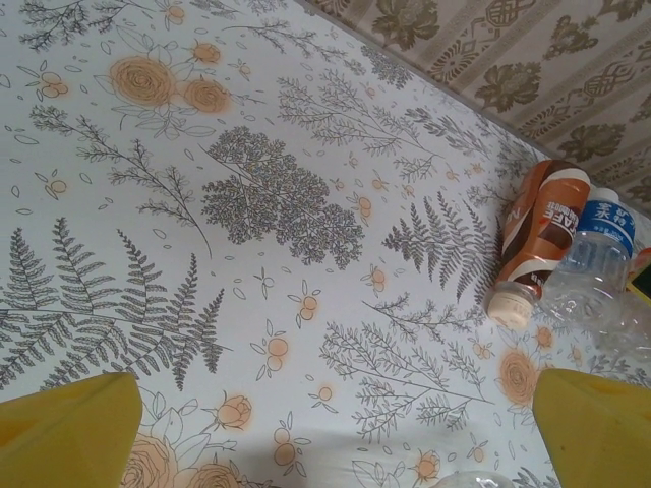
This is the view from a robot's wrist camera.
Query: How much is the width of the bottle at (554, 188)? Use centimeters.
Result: 5.2
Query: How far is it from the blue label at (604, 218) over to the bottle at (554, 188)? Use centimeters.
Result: 6.8
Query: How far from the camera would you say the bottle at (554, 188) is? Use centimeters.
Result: 34.6
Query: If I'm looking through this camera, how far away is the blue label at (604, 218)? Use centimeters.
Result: 36.8
